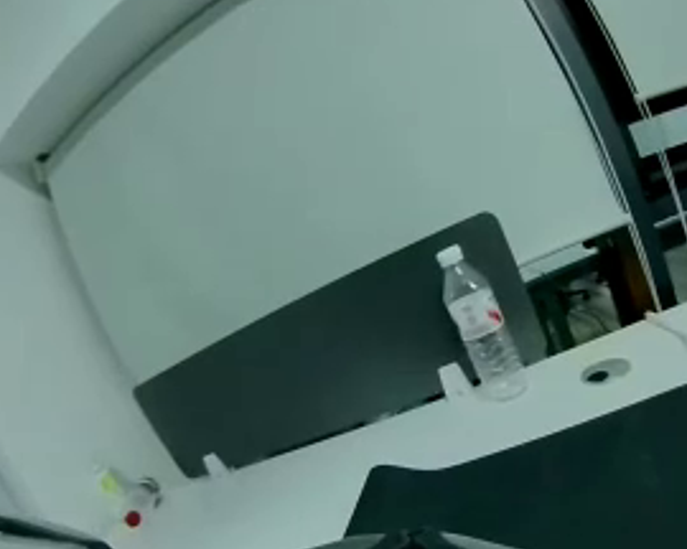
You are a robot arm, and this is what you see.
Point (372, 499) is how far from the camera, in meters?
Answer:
The camera is 0.379 m from point (372, 499).
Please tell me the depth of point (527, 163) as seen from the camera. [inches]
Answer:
Roughly 27.2 in.
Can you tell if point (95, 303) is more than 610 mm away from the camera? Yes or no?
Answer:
yes
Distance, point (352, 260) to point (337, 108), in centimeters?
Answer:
About 31.5 cm.
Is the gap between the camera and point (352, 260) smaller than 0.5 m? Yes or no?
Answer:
no
